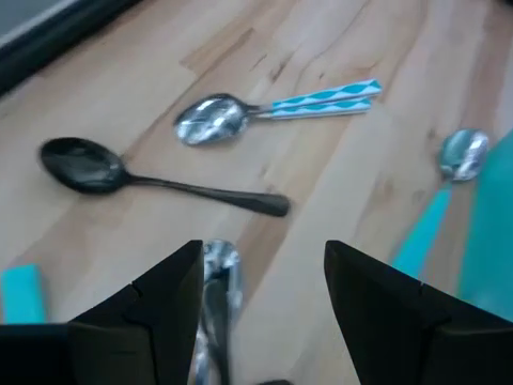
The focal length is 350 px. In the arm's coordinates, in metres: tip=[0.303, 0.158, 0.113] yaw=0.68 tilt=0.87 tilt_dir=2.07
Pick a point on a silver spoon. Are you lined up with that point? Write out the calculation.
Silver spoon: at (220, 280)
Where the gripper would land if lowered vertically: (213, 316)
Offset right in the image ≈ 0.003 m
Offset up in the image ≈ 0.020 m
Image right, in the arm's axes = (cos(yaw), sin(yaw)) = (cos(0.68), sin(0.68)) = (0.778, 0.629)
Image up, in the arm's axes = (-sin(yaw), cos(yaw)) = (-0.629, 0.778)
Move = offset right × image right + offset up × image up = 0.003 × (0.778, 0.629) + 0.020 × (-0.629, 0.778) = (-0.010, 0.017) m
Target = tip + move = (0.303, 0.158) + (-0.010, 0.017) = (0.293, 0.175) m
Length of the move = √((-0.010)² + 0.017²) = 0.01972 m
Lined up (within 0.02 m)? 0.01972 < 0.02, so yes
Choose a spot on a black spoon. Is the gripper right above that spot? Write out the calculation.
Black spoon: at (103, 172)
Where the gripper would land if lowered vertically: (213, 316)
Offset right in the image ≈ -0.076 m
Offset up in the image ≈ 0.084 m
Image right, in the arm's axes = (cos(yaw), sin(yaw)) = (cos(0.68), sin(0.68)) = (0.778, 0.629)
Image up, in the arm's axes = (-sin(yaw), cos(yaw)) = (-0.629, 0.778)
Move = offset right × image right + offset up × image up = -0.076 × (0.778, 0.629) + 0.084 × (-0.629, 0.778) = (-0.112, 0.018) m
Target = tip + move = (0.303, 0.158) + (-0.112, 0.018) = (0.191, 0.176) m
Length of the move = √((-0.112)² + 0.018²) = 0.113 m
Lined up (within 0.02 m)? 0.113 ≥ 0.02, so no
